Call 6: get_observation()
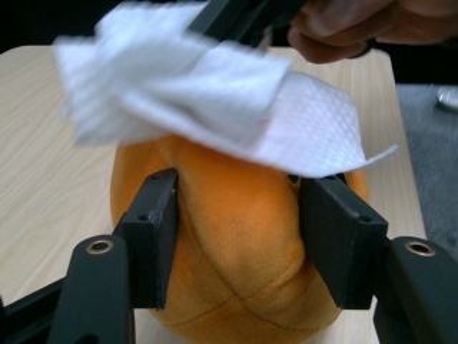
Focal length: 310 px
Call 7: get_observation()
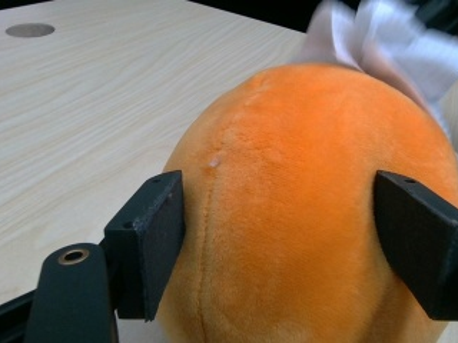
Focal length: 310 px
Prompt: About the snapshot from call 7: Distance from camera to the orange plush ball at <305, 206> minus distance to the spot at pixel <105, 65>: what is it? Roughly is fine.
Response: about -24 cm

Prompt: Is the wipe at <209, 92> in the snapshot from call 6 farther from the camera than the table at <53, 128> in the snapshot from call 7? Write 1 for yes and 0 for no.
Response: 0

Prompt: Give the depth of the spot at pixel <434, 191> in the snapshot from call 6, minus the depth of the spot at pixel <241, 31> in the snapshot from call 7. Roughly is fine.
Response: 67 cm

